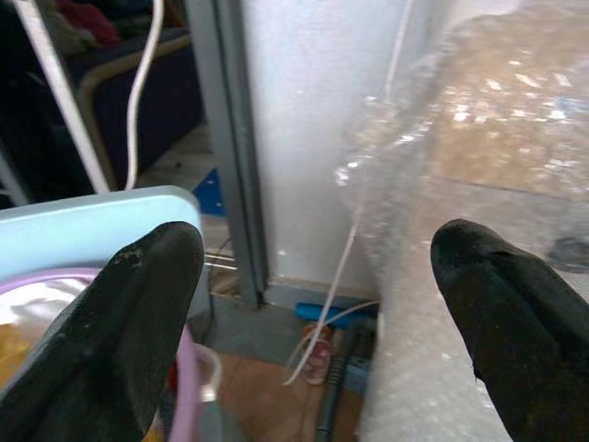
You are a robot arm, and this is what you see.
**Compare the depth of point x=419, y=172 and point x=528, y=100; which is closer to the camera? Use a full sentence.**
When point x=419, y=172 and point x=528, y=100 are compared by distance to the camera, the closer is point x=528, y=100.

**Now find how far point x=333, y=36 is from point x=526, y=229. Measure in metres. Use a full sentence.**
The segment joining point x=526, y=229 and point x=333, y=36 has a length of 0.596 meters.

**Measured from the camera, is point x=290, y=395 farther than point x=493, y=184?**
Yes

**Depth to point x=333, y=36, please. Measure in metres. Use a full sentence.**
From where the picture was taken, point x=333, y=36 is about 0.664 meters away.

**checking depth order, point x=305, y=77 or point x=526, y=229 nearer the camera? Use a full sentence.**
Comparing point x=305, y=77 and point x=526, y=229, the smaller distance from the camera belongs to point x=526, y=229.

